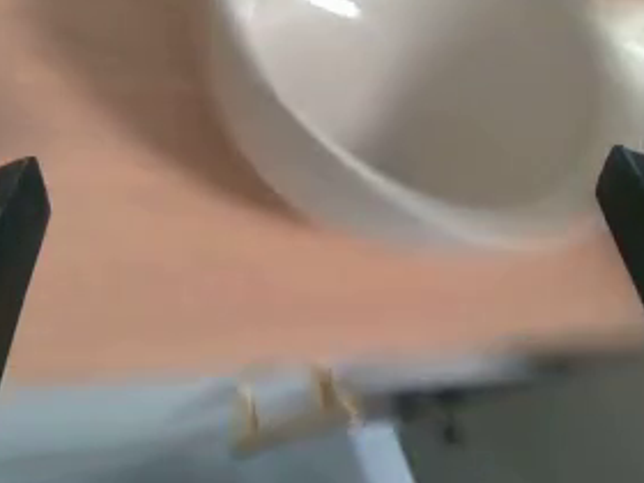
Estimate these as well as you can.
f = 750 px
Which is the more distant of the point at (562, 263) and the point at (58, 318)?
=> point at (562, 263)
Which is the more distant of the point at (633, 10) and the point at (320, 290)?
=> point at (633, 10)
Which is the more distant of the point at (116, 376) and the point at (532, 389)?
=> point at (532, 389)
How far away from the viewer does the point at (109, 288) sit (cm)? Just the number.
=> 21.2
how far apart the point at (320, 290) and the point at (532, 389)
(Unit: cm) Just the number.
=> 59.7
